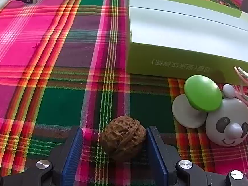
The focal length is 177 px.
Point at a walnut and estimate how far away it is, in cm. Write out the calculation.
Location: (122, 141)
Edges: (108, 123), (138, 153)
Size in the image = sqrt((138 - 108)^2 + (153 - 123)^2) = 42 px
Real size ≈ 2.7 cm
Depth = focal length * real size / size in the image = 177 * 2.7 / 42 = 11.4 cm
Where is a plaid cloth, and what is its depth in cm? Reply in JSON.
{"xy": [45, 74], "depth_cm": 16.1}
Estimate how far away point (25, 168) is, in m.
0.105
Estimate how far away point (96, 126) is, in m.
0.131
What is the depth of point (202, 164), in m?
0.112
